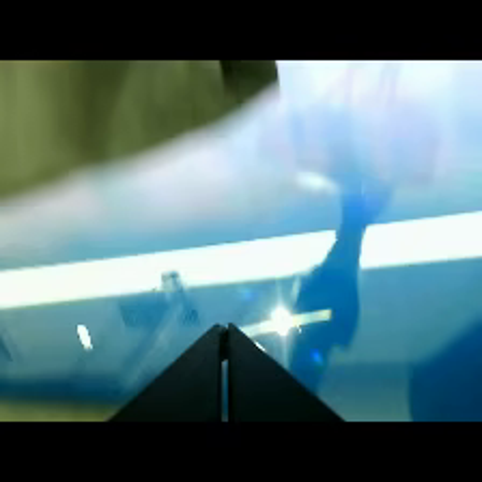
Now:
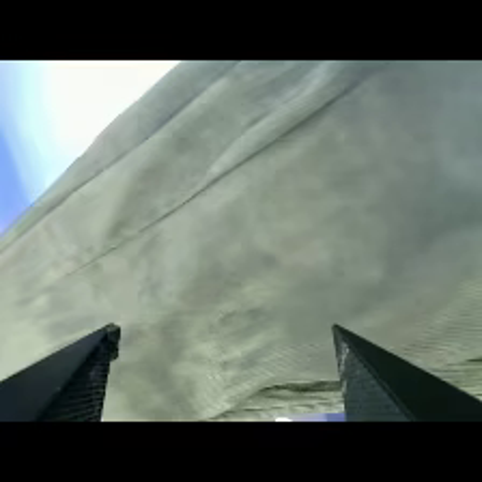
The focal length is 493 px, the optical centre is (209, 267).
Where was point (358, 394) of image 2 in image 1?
on the gripper
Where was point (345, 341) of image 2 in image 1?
on the gripper
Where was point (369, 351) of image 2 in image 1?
on the gripper
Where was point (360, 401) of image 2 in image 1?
on the gripper
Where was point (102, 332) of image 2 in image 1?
on the gripper
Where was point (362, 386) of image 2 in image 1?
on the gripper
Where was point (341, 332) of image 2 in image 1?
on the gripper
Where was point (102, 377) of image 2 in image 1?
on the gripper
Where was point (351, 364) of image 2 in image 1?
on the gripper
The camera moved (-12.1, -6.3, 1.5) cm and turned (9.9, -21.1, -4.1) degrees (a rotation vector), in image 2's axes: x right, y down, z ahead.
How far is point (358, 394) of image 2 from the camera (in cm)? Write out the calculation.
Match in image 1: it moves with the camera, so can't triangulate
Depth ≈ 14.5 cm
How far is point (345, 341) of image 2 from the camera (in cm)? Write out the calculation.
Match in image 1: it moves with the camera, so can't triangulate
Depth ≈ 15.5 cm
